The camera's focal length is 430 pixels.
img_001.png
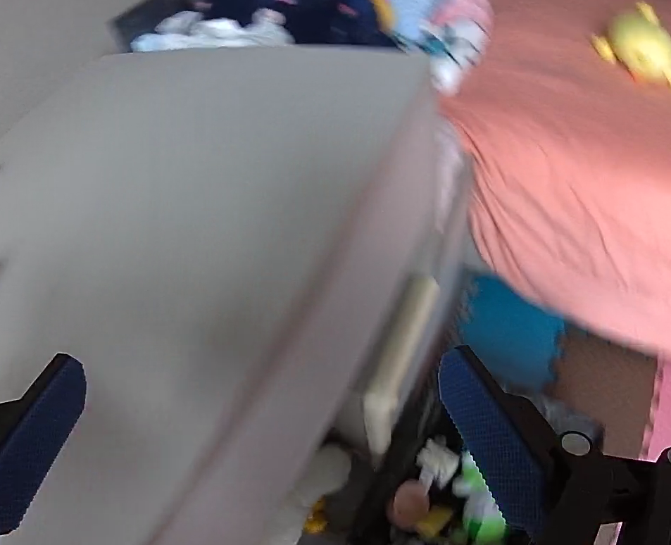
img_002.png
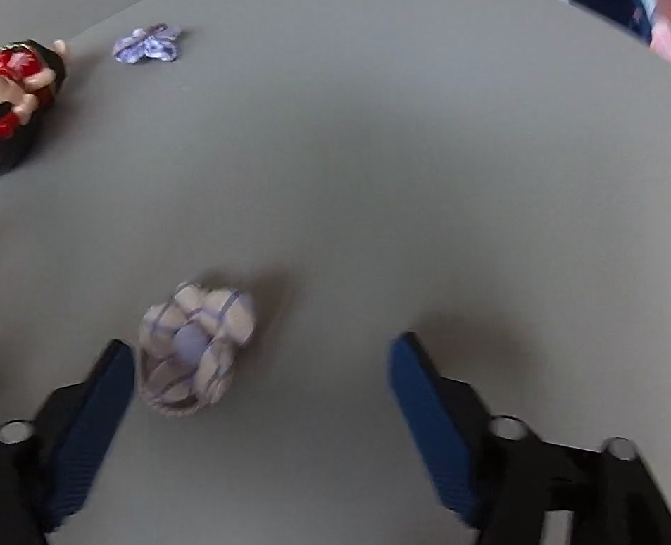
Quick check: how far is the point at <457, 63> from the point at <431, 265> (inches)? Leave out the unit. 5.0
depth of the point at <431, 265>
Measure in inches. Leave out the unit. 5.7
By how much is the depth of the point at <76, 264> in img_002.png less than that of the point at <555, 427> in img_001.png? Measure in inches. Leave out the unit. 18.3
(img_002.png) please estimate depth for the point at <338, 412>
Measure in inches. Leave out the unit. 4.8
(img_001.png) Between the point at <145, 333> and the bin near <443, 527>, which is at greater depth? bin near <443, 527>
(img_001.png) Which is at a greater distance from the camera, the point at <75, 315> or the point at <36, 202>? point at <36, 202>
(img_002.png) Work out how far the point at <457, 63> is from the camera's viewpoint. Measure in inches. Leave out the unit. 8.1
